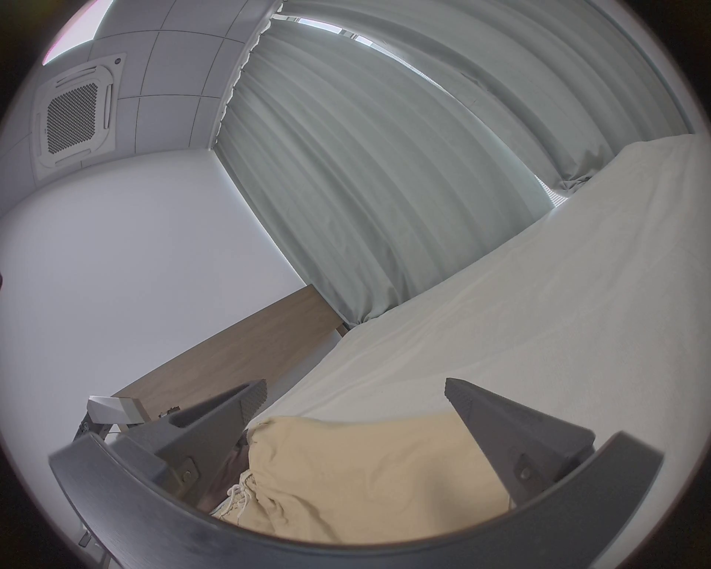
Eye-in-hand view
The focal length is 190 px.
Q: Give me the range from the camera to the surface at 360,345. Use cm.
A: 87.2
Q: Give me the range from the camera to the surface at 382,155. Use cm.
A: 85.2
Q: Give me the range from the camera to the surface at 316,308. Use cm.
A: 137.6
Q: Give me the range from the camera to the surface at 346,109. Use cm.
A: 82.9
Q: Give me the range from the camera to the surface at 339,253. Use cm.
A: 124.4
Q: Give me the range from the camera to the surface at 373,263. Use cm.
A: 112.1
